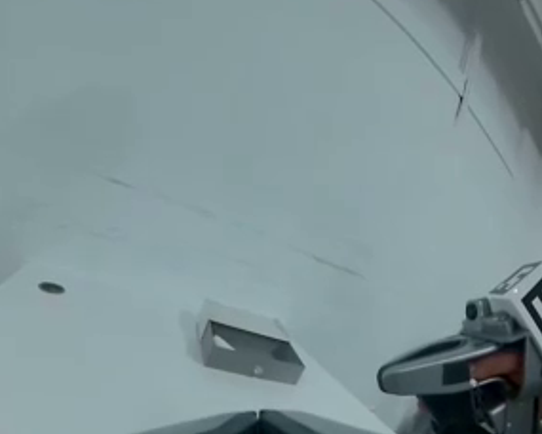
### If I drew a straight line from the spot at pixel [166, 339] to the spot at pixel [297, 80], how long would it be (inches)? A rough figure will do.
34 inches

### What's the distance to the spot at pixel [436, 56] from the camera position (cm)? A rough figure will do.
The spot at pixel [436, 56] sits about 124 centimetres away.

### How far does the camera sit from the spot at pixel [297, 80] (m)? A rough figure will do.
0.94 metres from the camera.

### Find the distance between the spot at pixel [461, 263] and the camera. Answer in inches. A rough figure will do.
Close to 57 inches.

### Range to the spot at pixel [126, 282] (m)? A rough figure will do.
0.75 metres.

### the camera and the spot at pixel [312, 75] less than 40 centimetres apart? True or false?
false

